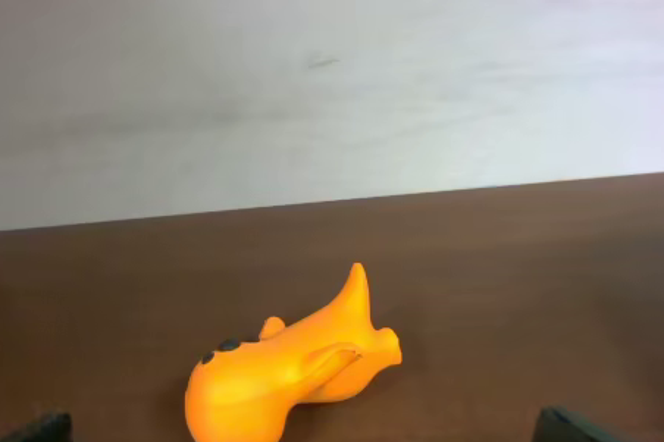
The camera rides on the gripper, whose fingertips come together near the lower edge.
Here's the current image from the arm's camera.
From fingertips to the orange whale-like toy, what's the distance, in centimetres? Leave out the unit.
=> 19
